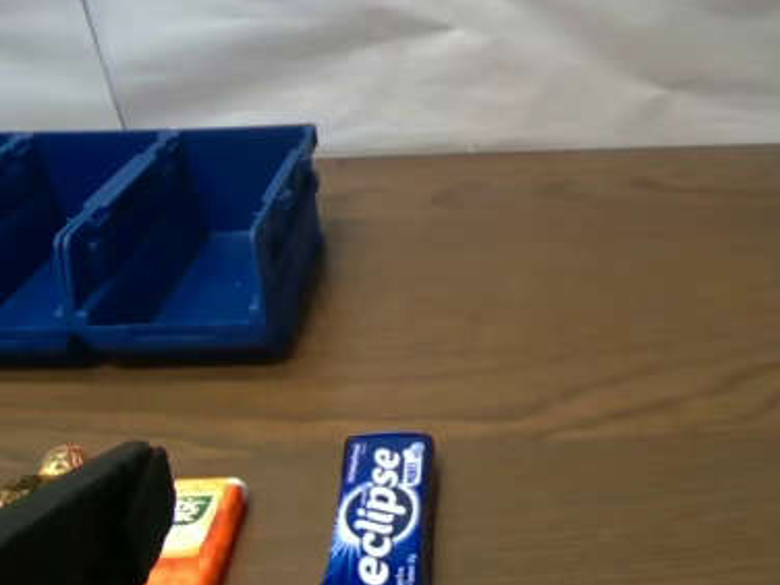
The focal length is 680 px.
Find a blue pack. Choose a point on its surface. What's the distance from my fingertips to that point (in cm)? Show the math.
Where the fingertips would meet: at (496, 449), depth ≈ 9.9 cm
Blue pack: at (376, 575), depth ≈ 24.3 cm
Forward = object depth − fingertip depth = 24.3 − 9.9 = 14.4 cm
Right of the fingertips ≈ -4.3 cm
Down from the fingertips ≈ 9.0 cm
Distance = √(forward² + right² + down²) = √(14.4² + (-4.3)² + 9.0²) = 17.5 cm
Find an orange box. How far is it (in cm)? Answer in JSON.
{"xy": [191, 567], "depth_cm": 25.4}
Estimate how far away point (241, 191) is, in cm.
48.1
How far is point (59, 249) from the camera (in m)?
0.341
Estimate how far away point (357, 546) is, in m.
0.252
